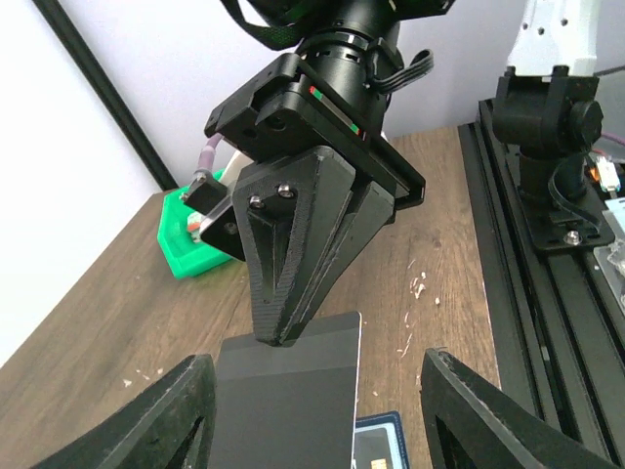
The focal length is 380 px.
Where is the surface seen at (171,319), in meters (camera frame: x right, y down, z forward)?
(-0.200, 0.112, 0.526)

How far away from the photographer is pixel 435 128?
0.680m

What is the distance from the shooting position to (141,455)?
5.8cm

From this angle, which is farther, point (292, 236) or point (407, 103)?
point (407, 103)

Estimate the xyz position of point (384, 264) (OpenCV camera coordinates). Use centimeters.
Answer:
(8.2, 3.2, 46.2)

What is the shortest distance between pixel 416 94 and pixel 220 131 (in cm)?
62.1

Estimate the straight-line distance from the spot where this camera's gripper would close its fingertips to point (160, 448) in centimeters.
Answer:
4.1

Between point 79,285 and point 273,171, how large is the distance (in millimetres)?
685

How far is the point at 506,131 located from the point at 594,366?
9.08 inches

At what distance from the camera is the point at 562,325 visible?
0.327 m

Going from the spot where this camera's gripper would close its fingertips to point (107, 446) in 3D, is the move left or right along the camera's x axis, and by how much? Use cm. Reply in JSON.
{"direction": "left", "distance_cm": 3.1}

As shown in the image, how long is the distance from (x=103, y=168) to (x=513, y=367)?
833 millimetres

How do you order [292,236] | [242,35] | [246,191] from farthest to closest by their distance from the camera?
[242,35], [246,191], [292,236]

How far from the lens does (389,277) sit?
0.444 metres

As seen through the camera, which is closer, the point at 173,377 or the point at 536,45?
the point at 173,377

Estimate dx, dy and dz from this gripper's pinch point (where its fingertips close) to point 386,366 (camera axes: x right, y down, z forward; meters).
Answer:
(0.065, 0.086, 0.262)

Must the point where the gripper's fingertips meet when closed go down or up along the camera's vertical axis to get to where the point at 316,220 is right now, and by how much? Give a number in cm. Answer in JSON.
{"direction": "up", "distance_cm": 4.2}

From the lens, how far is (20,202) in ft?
2.119

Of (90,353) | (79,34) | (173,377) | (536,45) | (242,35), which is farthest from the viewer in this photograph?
(79,34)

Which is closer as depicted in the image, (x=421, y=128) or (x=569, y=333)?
(x=569, y=333)

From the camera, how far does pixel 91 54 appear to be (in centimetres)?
78.6

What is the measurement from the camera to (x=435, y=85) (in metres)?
0.691

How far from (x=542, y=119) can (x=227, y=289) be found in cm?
42.2

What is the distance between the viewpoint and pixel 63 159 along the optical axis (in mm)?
730

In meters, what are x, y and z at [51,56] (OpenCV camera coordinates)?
(-0.514, -0.352, 0.734)

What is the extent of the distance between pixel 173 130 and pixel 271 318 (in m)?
0.834

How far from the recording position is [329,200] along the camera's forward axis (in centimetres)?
15.4
